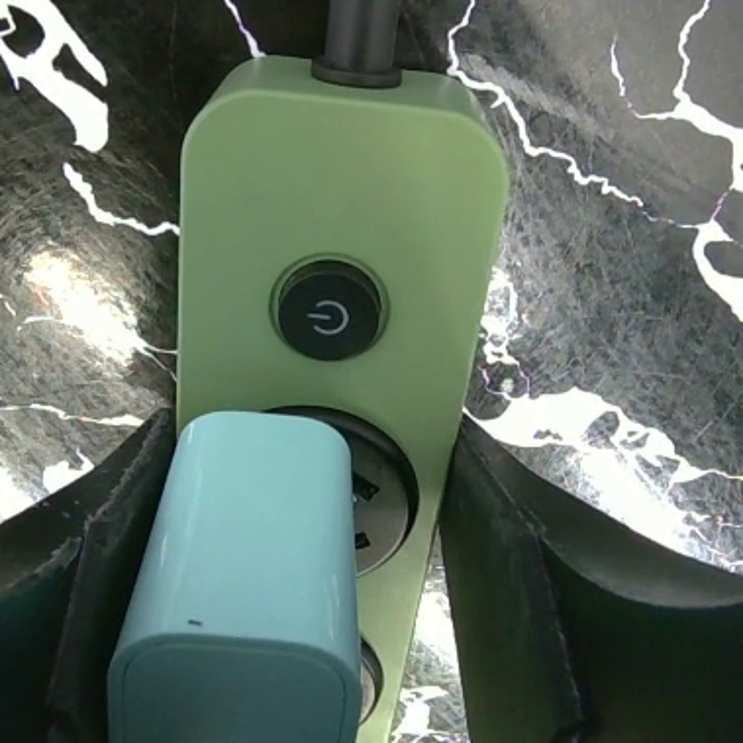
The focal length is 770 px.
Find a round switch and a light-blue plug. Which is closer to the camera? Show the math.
Round switch: at (328, 300), depth ≈ 11.0 cm
Light-blue plug: at (271, 665), depth ≈ 8.0 cm
Depths: 8.0 < 11.0
Answer: light-blue plug
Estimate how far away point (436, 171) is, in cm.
10.3
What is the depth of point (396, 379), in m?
0.118
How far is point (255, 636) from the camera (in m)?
0.079
